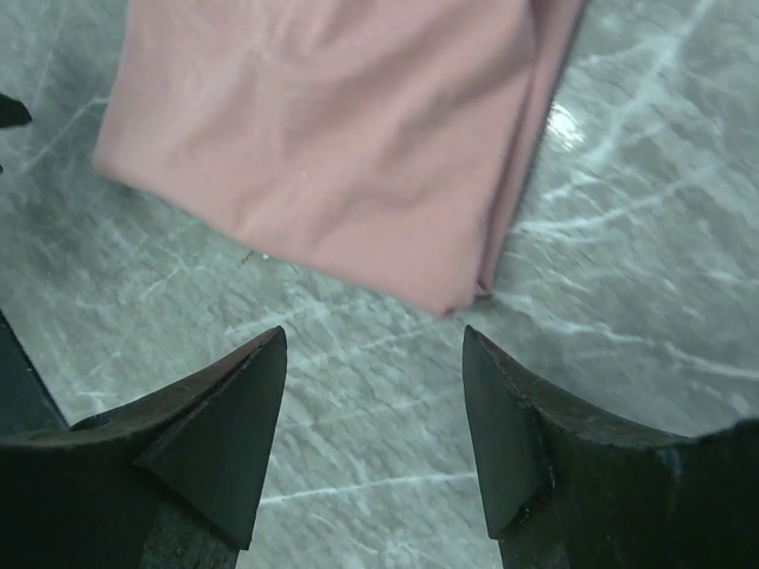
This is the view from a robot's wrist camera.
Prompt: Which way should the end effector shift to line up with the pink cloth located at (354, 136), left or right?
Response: left

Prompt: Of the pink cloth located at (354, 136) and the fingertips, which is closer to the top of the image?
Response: the pink cloth located at (354, 136)

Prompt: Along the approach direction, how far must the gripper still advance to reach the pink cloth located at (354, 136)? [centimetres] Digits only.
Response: 10.2

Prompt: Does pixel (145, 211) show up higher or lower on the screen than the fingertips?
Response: higher

